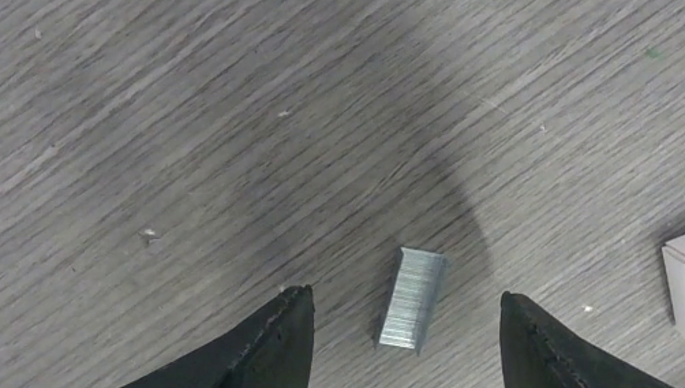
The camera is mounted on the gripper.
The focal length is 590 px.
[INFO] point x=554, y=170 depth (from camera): 153 mm
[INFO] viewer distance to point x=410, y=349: 164 mm
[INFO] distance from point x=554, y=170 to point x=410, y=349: 64 mm
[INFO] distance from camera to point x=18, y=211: 149 mm
